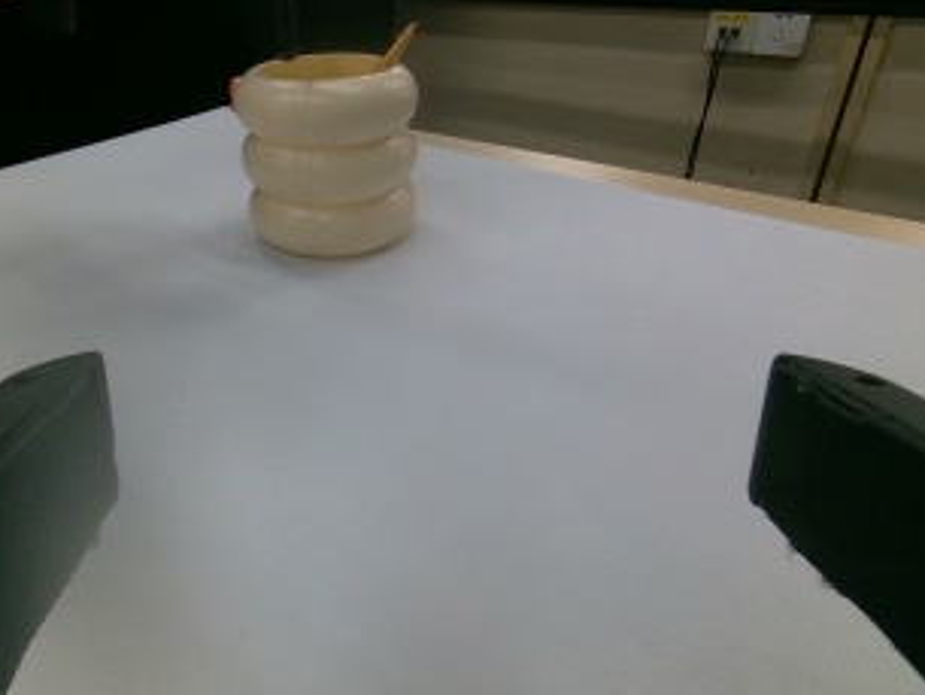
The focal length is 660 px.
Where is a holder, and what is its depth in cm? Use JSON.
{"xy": [326, 153], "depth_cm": 34.8}
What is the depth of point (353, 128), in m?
0.340
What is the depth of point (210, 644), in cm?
18.1
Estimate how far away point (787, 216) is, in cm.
45.5
